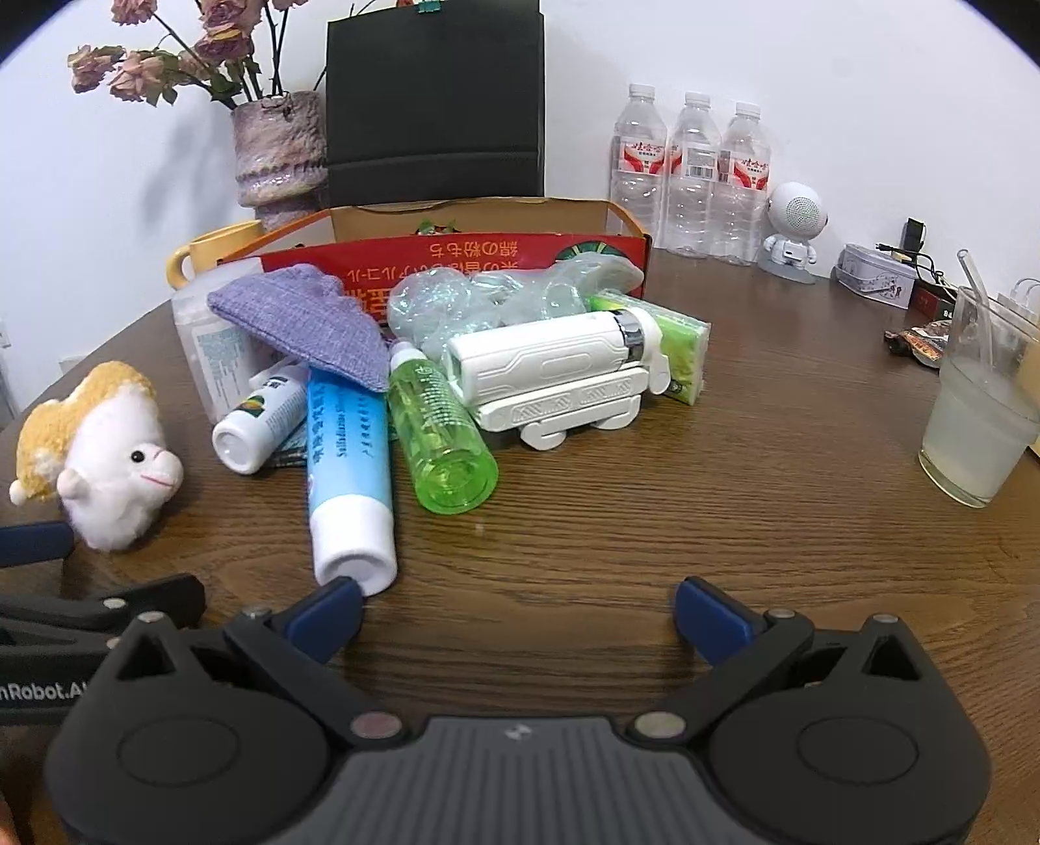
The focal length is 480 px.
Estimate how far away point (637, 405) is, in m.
0.232
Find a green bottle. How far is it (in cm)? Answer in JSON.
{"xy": [453, 467], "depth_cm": 17.5}
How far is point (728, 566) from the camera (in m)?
0.167
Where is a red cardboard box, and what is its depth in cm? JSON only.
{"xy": [366, 244], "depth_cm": 29.2}
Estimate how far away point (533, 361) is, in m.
0.193
